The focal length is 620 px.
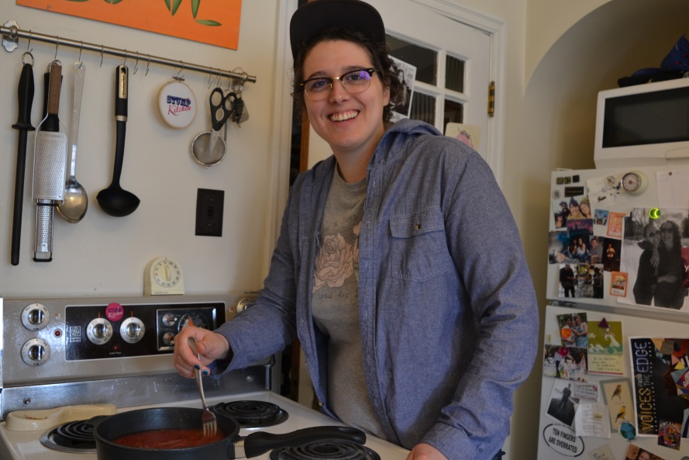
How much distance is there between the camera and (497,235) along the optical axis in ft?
3.57

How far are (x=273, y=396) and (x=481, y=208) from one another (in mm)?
788

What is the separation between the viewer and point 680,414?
5.82 ft

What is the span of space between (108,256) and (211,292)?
29 cm

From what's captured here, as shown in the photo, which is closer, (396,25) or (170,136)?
(170,136)

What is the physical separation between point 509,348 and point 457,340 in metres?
0.15

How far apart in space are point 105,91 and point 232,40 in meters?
0.39

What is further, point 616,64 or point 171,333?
point 616,64

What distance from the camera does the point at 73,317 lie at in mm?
1356

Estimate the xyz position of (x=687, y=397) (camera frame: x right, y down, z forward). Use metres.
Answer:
(0.97, 0.48, 1.76)

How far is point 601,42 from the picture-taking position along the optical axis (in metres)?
2.43

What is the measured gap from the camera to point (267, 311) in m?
1.46

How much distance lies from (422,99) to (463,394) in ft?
4.24

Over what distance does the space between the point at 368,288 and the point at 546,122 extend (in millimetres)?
1668

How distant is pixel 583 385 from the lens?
2.01 meters

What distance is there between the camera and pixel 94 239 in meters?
1.48

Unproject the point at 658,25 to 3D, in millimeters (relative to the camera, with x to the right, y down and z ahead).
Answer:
(1200, -783, 2362)

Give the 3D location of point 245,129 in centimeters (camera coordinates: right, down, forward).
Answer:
(-28, -28, 172)

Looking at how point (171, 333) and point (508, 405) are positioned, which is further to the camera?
point (171, 333)

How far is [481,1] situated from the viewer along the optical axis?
2338mm

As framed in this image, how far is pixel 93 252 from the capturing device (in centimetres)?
148

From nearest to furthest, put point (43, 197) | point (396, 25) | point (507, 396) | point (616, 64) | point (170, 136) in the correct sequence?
1. point (507, 396)
2. point (43, 197)
3. point (170, 136)
4. point (396, 25)
5. point (616, 64)

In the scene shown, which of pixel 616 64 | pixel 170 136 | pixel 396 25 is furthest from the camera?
pixel 616 64
